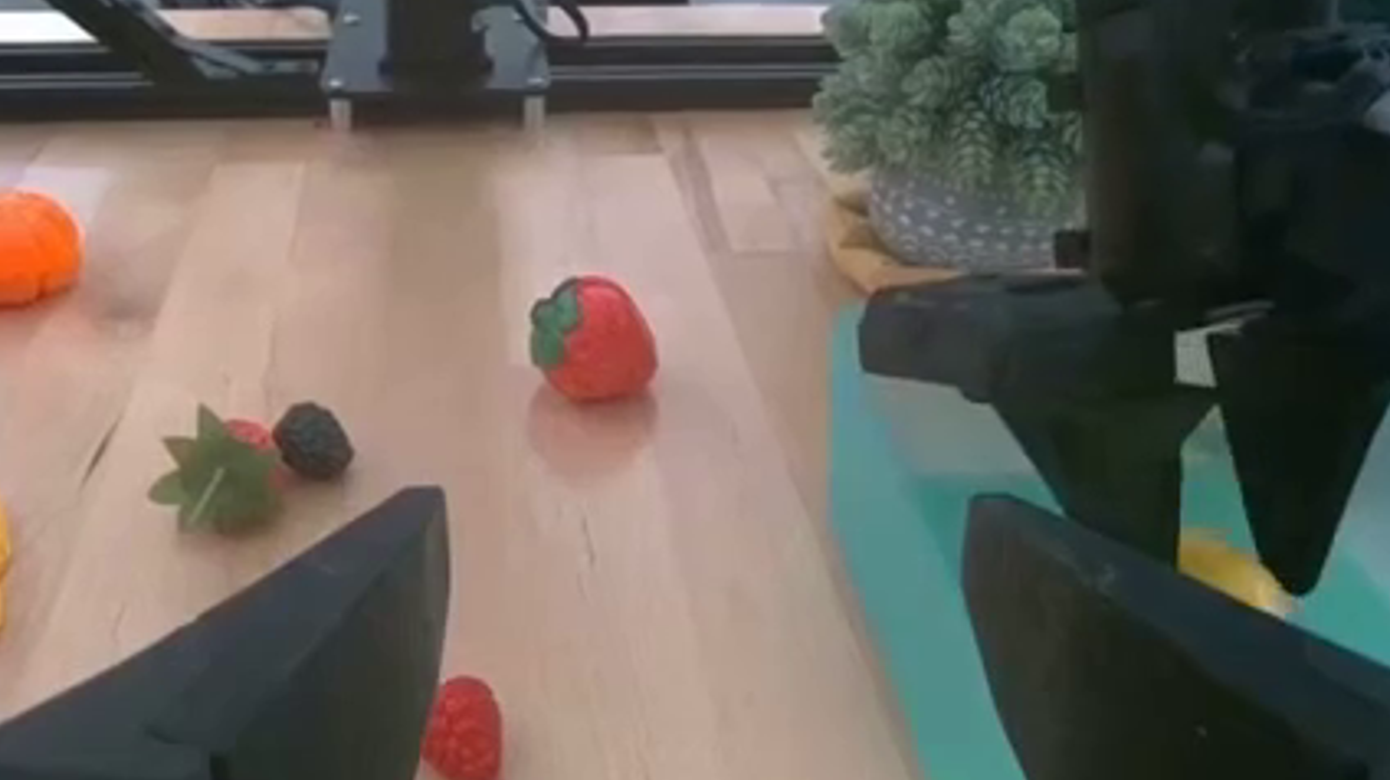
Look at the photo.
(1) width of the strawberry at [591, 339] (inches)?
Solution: 1.6 inches
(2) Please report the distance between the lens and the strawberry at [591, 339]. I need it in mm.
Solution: 381 millimeters
